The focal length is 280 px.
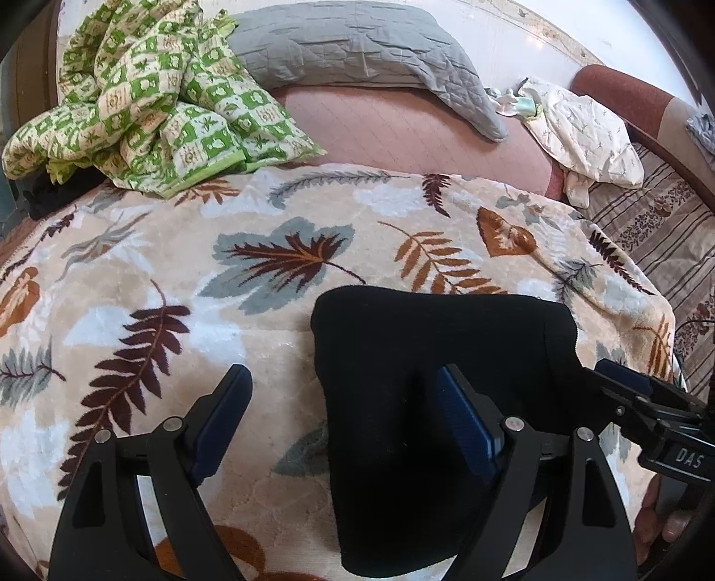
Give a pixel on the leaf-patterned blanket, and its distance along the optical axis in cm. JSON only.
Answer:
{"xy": [179, 286], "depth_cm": 21.7}

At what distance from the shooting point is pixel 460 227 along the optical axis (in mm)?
342

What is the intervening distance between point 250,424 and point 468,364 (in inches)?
5.30

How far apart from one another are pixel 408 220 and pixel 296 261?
0.525 ft

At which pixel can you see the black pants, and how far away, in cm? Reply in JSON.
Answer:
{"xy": [429, 402], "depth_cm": 12.1}

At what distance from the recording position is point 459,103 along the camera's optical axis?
0.39 meters

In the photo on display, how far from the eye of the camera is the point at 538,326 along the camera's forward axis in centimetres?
15.6

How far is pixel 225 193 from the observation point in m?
0.33

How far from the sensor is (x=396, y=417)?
0.378 feet

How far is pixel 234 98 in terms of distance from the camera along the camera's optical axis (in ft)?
1.08

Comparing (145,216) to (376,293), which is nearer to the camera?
(376,293)

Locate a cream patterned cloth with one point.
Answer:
[581, 130]

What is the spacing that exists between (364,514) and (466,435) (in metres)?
0.06

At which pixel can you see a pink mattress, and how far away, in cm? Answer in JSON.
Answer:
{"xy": [402, 130], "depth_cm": 45.3}

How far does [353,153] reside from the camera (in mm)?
474

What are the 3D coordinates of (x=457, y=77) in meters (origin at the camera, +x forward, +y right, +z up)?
(0.354, 0.206, 0.389)

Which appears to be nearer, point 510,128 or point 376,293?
point 376,293

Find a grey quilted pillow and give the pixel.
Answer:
[358,49]

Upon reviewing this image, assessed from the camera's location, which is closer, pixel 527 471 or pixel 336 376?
pixel 527 471

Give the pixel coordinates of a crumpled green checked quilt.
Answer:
(134, 98)

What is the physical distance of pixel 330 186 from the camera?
1.227ft

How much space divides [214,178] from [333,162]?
0.735 ft

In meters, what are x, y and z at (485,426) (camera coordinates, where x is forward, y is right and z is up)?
(0.069, 0.043, -0.041)
